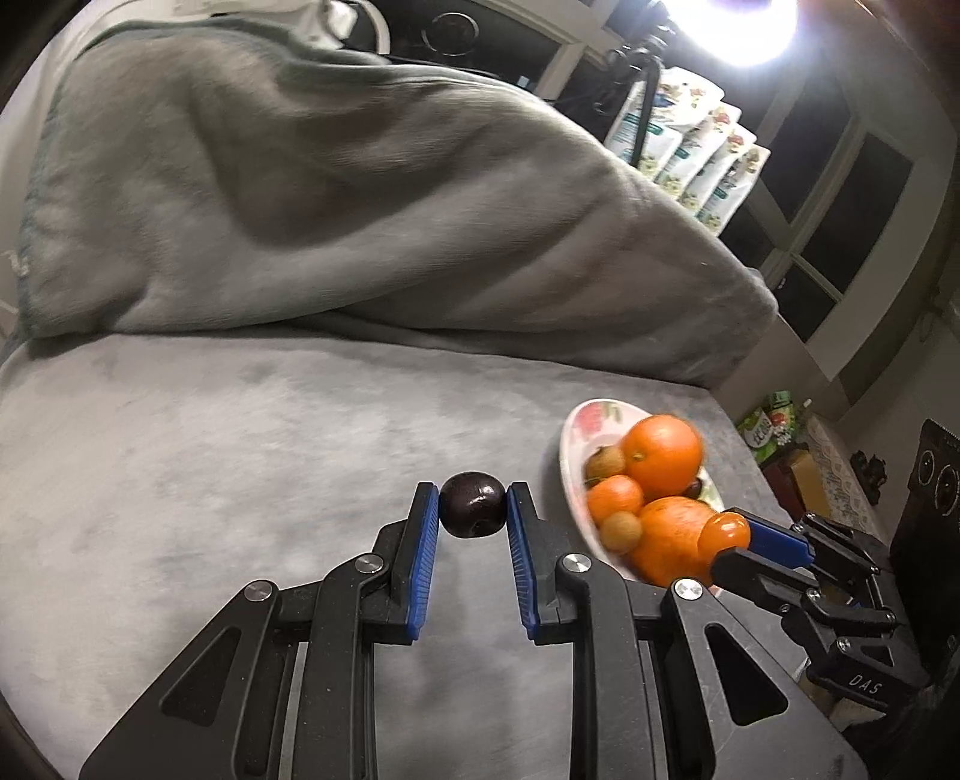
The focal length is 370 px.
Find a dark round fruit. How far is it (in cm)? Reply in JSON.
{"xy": [471, 497], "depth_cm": 12.0}
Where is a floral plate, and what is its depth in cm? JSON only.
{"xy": [601, 420], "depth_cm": 27.9}
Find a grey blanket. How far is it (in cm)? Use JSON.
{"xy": [225, 174], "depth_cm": 15.0}
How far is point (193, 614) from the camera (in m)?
0.101
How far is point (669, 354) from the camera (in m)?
0.410
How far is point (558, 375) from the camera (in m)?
0.338
